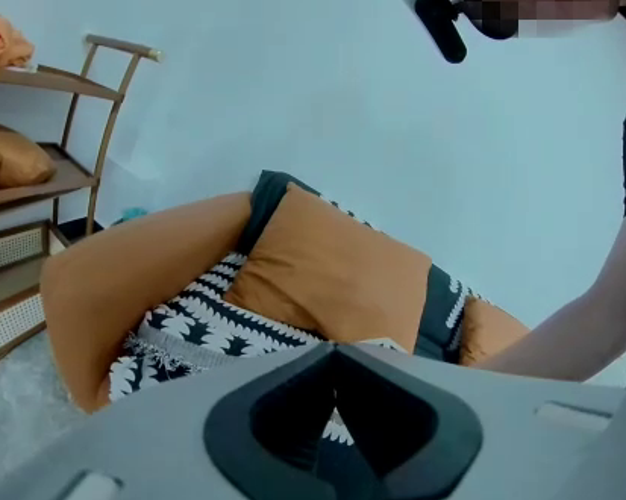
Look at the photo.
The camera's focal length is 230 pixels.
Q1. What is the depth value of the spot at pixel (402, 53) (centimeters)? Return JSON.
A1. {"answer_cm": 58.6}

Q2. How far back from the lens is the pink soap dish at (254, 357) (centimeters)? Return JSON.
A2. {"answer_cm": null}

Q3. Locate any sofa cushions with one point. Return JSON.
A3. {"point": [337, 267]}

